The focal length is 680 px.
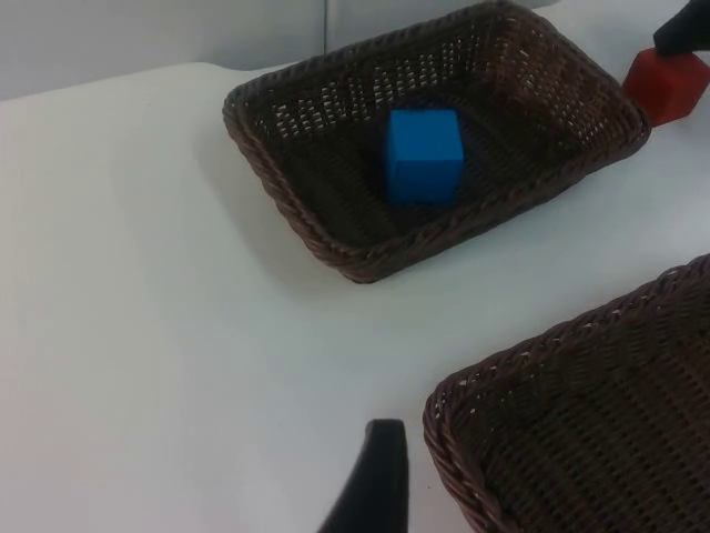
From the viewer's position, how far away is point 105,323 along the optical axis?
18.77 inches

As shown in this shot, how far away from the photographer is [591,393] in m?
0.456

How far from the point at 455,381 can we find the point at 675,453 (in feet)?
0.519

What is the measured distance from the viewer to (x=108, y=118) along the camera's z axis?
0.590 metres

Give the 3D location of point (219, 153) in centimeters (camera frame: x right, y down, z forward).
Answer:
(-11.9, -10.5, 57.5)

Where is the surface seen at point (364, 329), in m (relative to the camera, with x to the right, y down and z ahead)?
(0.003, 0.036, 0.486)

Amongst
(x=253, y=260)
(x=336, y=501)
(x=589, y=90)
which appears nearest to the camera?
(x=336, y=501)

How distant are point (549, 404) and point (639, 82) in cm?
33.3

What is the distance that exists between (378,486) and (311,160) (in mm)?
480

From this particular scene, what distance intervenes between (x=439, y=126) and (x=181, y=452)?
11.46 inches

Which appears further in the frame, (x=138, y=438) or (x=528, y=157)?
(x=528, y=157)

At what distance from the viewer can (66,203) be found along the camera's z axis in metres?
0.535

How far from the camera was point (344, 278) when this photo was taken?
50.9cm

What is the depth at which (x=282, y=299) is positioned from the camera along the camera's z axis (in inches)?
19.54

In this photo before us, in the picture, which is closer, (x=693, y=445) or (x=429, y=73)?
(x=693, y=445)

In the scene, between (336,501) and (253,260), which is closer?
(336,501)

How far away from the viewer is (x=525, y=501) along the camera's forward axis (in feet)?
1.348

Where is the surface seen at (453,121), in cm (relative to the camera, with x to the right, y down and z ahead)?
(7.0, -11.7, 50.9)

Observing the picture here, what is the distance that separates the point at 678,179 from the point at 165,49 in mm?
464

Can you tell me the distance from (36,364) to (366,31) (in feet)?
1.451

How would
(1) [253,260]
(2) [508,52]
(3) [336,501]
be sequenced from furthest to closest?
(2) [508,52], (1) [253,260], (3) [336,501]

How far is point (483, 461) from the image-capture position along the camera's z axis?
1.383 feet

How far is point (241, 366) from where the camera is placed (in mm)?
464
